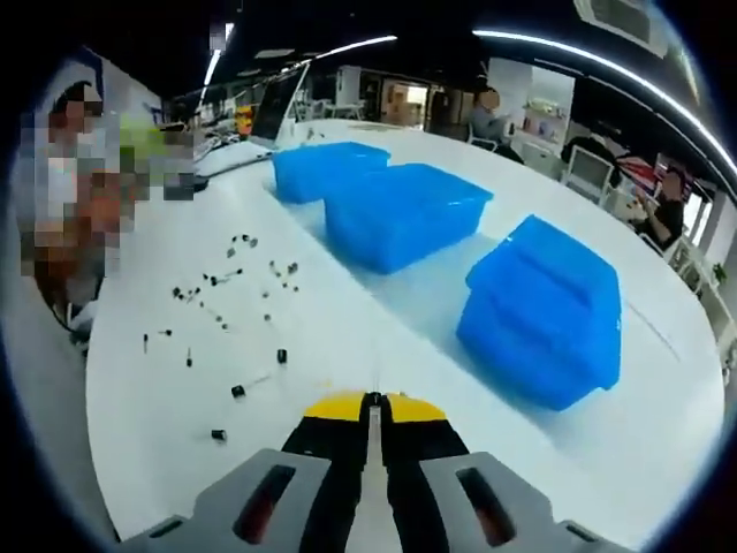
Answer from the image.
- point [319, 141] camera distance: 22.9 inches
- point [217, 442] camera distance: 3.8 inches
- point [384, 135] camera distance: 31.9 inches
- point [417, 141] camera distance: 30.0 inches
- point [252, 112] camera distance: 30.9 inches
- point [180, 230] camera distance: 10.3 inches
